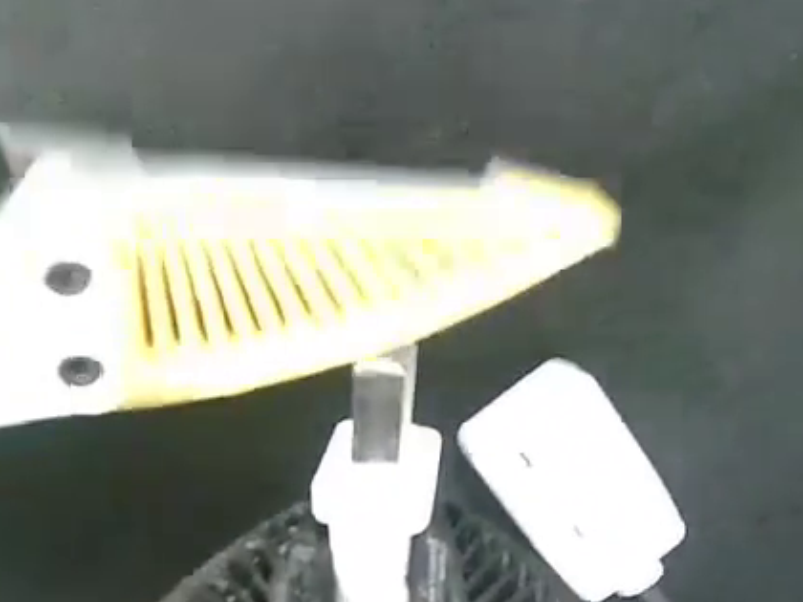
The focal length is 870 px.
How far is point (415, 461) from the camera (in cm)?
12.6
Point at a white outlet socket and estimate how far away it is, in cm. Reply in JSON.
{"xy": [572, 480], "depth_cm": 18.3}
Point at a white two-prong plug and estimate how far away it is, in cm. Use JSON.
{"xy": [371, 516], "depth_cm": 11.8}
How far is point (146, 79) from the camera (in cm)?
17.7
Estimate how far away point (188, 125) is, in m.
0.179
